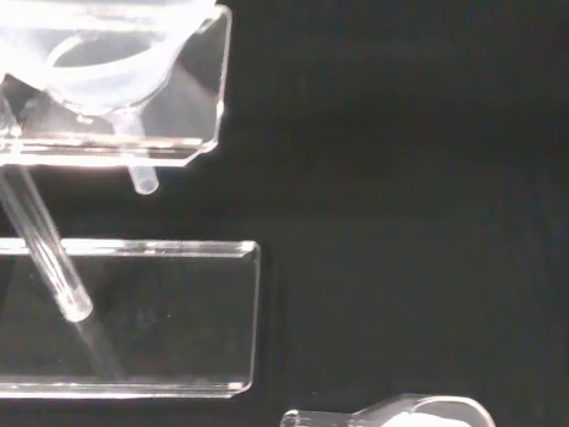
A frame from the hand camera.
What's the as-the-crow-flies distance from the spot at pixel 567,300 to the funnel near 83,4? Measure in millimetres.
Approx. 304 millimetres.
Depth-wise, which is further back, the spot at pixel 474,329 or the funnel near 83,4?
The spot at pixel 474,329.
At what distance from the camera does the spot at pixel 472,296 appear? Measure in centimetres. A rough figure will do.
Approx. 43 centimetres.
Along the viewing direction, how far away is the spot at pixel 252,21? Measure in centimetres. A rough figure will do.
Approx. 58 centimetres.
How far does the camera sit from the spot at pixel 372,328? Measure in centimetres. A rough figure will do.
Approx. 42 centimetres.
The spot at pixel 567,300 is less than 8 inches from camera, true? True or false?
False.
